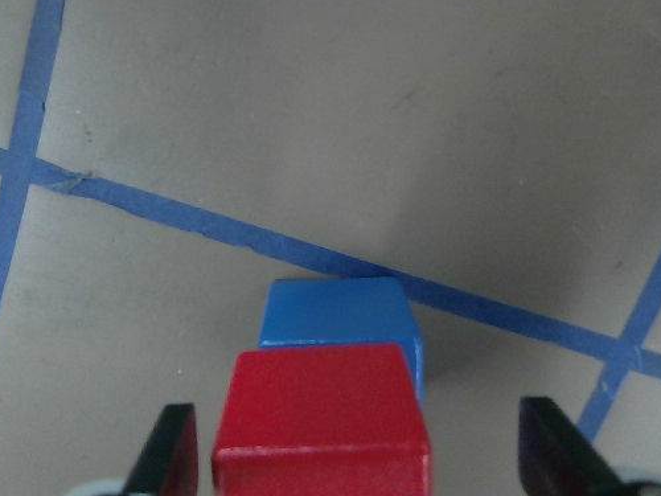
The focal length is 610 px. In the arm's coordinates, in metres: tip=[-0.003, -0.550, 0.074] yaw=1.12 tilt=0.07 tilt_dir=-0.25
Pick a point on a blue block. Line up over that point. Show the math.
Blue block: pixel (337, 311)
Where the gripper would land: (354, 421)
Error right in the image ~ -0.002 m
Error up in the image ~ 0.014 m
Image right, in the arm's axes = (cos(yaw), sin(yaw)) = (cos(1.12), sin(1.12)) = (0.436, 0.900)
Image up, in the arm's axes = (-sin(yaw), cos(yaw)) = (-0.900, 0.436)
Move = error right * image right + error up * image up = -0.002 * (0.436, 0.900) + 0.014 * (-0.900, 0.436) = (-0.013, 0.004) m
New position = tip + move = (-0.003, -0.550) + (-0.013, 0.004) = (-0.016, -0.546) m
Length of the move = sqrt((-0.013)**2 + 0.004**2) = 0.014 m
Lined up before moving (within 0.02 m)? 0.014 < 0.02, so yes
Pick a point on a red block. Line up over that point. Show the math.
Red block: pixel (323, 438)
Where the gripper would land: (354, 421)
Error right in the image ~ -0.009 m
Error up in the image ~ 0.007 m (measured in the arm's xy plane; from this camera angle, the point appears below the landing spot)
Image right, in the arm's axes = (cos(yaw), sin(yaw)) = (cos(1.12), sin(1.12)) = (0.436, 0.900)
Image up, in the arm's axes = (-sin(yaw), cos(yaw)) = (-0.900, 0.436)
Move = error right * image right + error up * image up = -0.009 * (0.436, 0.900) + 0.007 * (-0.900, 0.436) = (-0.010, -0.005) m
New position = tip + move = (-0.003, -0.550) + (-0.010, -0.005) = (-0.013, -0.555) m
Length of the move = sqrt((-0.010)**2 + (-0.005)**2) = 0.011 m
Lined up before moving (within 0.02 m)? 0.011 < 0.02, so yes
